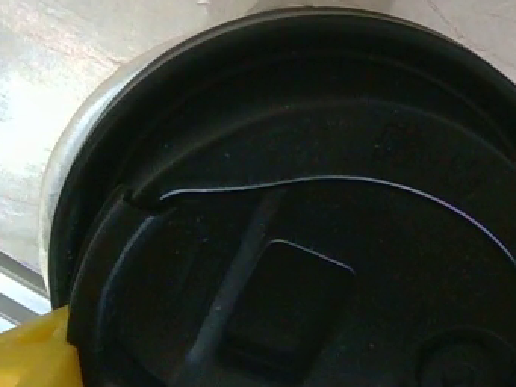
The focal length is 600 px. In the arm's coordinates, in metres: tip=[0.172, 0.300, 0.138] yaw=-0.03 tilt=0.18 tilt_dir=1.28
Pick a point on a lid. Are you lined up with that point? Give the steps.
Lid: at (313, 268)
Going straight down, the gripper lands at: (332, 342)
Error right in the picture ≈ -0.003 m
Error up in the picture ≈ 0.018 m
Picture right, in the arm's axes = (cos(yaw), sin(yaw)) = (cos(-0.03), sin(-0.03)) = (1.000, -0.030)
Picture up, in the arm's axes = (-sin(yaw), cos(yaw)) = (0.030, 1.000)
Move = error right × picture right + error up × picture up = -0.003 × (1.000, -0.030) + 0.018 × (0.030, 1.000) = (-0.002, 0.018) m
Goal = tip + move = (0.172, 0.300) + (-0.002, 0.018) = (0.170, 0.318) m
Distance to move = √((-0.002)² + 0.018²) = 0.018 m
Lined up (within 0.02 m)? 0.018 < 0.02, so yes
